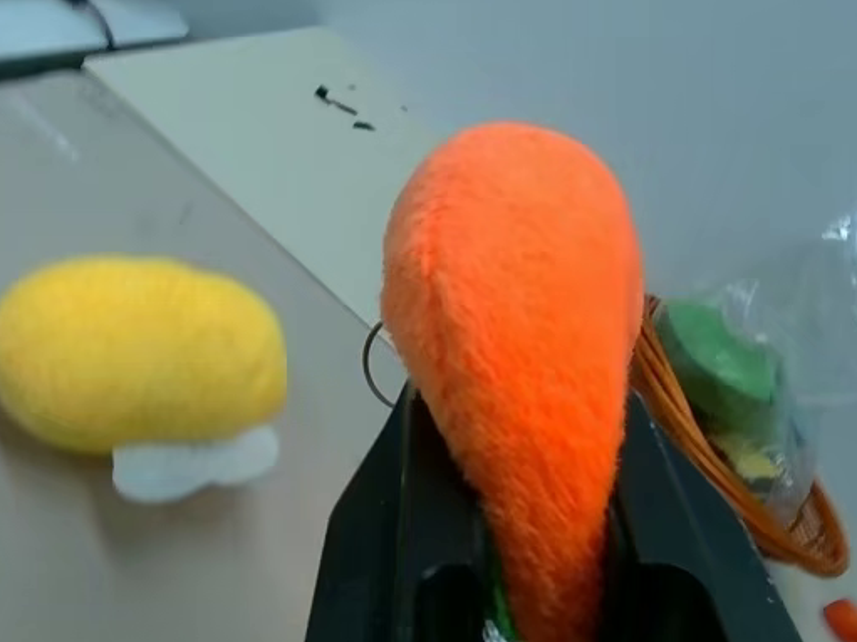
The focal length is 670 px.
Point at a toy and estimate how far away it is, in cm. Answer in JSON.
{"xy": [121, 356], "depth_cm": 19.3}
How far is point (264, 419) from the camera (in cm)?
23.8
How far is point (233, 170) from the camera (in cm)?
38.7
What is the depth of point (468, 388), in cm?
6.1
